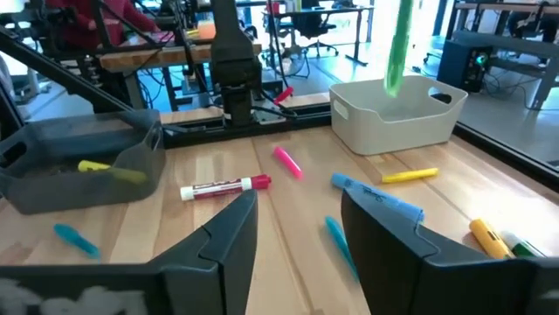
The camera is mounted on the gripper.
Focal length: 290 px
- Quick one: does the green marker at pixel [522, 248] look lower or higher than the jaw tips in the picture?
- lower
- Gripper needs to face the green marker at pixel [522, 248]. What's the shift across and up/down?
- right by 22.2 cm and down by 12.1 cm
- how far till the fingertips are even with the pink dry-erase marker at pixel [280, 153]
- ~33.3 cm
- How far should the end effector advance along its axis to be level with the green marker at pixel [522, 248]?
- ~12.3 cm
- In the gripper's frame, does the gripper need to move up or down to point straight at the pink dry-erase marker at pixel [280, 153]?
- down
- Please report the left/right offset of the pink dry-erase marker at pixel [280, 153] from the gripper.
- left by 0.6 cm
